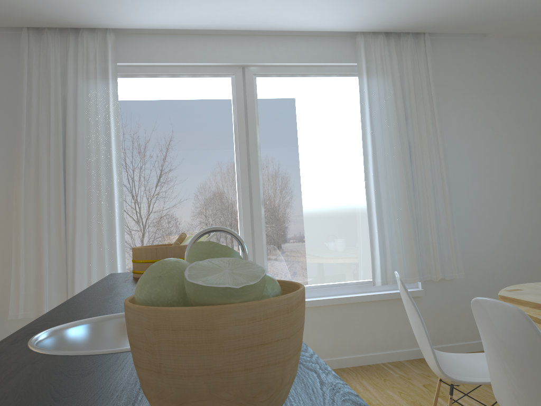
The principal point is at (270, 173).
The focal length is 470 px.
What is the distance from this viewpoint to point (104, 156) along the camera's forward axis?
137 inches

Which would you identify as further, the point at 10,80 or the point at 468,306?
the point at 468,306

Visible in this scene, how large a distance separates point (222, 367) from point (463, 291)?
3937 millimetres

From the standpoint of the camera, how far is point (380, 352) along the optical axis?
3733 millimetres

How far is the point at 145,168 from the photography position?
3663mm

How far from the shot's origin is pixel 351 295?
12.2 ft

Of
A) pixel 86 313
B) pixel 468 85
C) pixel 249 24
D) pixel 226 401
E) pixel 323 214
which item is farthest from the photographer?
pixel 468 85

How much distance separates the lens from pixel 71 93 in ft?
11.4

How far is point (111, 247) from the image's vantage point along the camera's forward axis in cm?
340

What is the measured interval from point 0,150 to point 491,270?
402 cm

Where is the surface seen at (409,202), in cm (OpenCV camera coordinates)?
(113, 23, 381)

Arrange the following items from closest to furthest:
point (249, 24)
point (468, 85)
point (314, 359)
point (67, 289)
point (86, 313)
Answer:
point (314, 359)
point (86, 313)
point (67, 289)
point (249, 24)
point (468, 85)

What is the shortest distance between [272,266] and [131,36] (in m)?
2.13

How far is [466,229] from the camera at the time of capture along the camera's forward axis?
3988 millimetres

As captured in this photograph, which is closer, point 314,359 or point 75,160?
point 314,359

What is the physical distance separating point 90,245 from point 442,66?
10.7ft

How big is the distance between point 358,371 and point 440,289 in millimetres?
979

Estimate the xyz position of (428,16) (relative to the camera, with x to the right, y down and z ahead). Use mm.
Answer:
(1247, -1239, 3697)

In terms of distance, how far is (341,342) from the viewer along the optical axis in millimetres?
3687

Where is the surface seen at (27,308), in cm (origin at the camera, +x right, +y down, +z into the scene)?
(-169, 93, 324)

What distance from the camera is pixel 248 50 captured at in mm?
3825

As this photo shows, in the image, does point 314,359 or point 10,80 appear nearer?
point 314,359

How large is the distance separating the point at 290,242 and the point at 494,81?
2.35 meters
